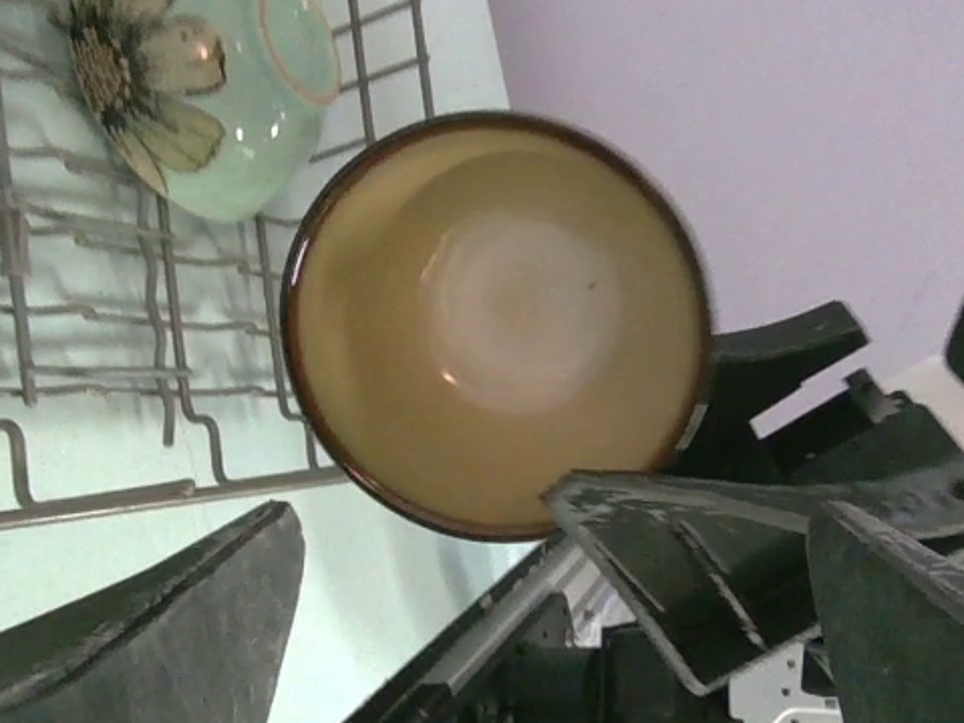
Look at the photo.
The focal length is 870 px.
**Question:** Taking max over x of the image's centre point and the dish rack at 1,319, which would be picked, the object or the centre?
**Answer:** the centre

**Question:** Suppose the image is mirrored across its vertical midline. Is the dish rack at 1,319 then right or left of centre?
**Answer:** right

